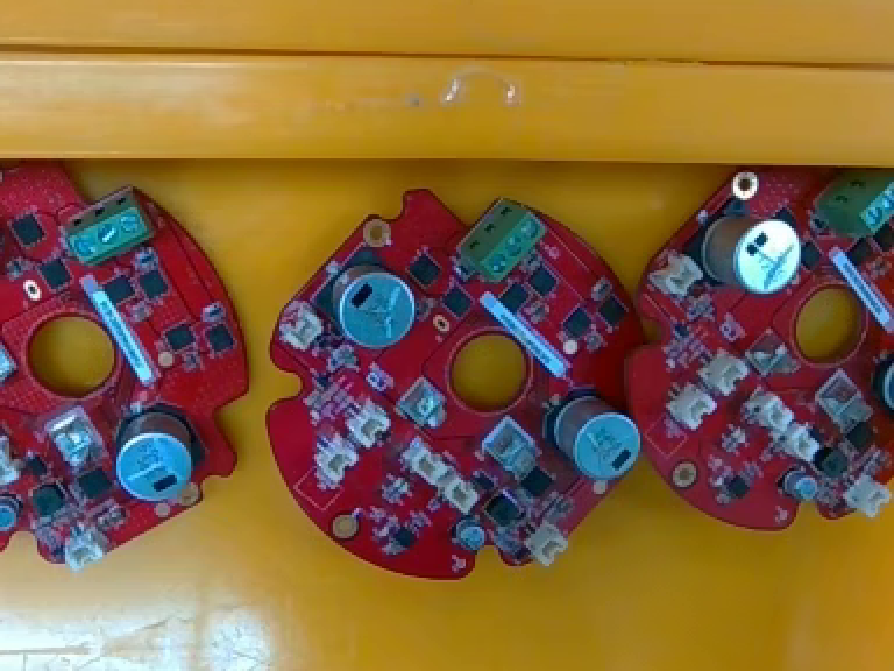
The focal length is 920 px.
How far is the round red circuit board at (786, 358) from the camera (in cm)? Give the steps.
Actual span ~ 7.6 cm
Opposite edges: (738, 525), (826, 223)
Span in pixels = sqrt((826 - 738)**2 + (525 - 223)**2) = 315 px
Depth = focal length * actual span / span in pixels = 920 * 7.6 / 315 = 22.2 cm
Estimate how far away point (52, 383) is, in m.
0.213
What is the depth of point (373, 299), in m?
0.195
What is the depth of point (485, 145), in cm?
14.0
